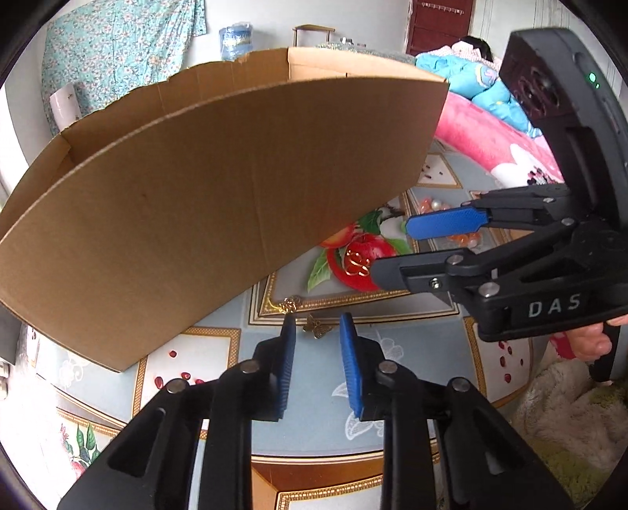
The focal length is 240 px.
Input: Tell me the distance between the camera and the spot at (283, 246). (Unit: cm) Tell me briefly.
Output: Looks like 13.8 centimeters.
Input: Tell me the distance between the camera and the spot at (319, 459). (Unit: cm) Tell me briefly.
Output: Looks like 8.7 centimeters.
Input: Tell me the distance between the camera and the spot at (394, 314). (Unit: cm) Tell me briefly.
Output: Looks like 13.6 centimeters.
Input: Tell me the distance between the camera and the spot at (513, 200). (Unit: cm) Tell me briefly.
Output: Looks like 10.2 centimeters.
